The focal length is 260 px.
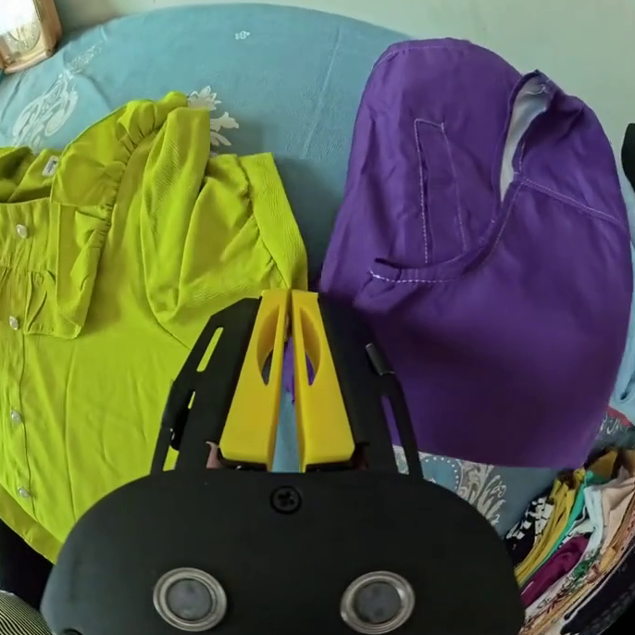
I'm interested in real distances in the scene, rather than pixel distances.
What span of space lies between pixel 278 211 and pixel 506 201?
225mm

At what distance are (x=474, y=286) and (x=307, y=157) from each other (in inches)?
8.91

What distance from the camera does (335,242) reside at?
0.769 feet

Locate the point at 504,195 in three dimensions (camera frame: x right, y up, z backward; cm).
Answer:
(18.8, 11.4, -20.3)

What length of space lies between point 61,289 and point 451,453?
450 millimetres

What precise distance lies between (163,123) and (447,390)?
1.361ft

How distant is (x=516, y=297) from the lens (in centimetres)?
17.6

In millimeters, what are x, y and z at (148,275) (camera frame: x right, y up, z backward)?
(-174, 42, -231)

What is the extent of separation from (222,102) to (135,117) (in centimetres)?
12.0

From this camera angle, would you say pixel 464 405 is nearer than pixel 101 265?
Yes

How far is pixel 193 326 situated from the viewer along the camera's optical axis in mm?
236

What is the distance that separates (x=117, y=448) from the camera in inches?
9.19

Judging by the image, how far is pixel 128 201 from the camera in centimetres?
23.7

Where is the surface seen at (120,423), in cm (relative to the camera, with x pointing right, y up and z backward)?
(-22.6, -12.9, -23.7)

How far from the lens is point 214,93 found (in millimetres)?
262

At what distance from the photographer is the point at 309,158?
0.885 ft

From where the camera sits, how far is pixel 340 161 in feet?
0.891

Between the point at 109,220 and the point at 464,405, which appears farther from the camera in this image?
the point at 109,220

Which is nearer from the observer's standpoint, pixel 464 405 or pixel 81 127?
pixel 464 405

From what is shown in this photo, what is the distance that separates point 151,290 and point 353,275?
198 millimetres

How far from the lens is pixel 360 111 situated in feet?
0.782
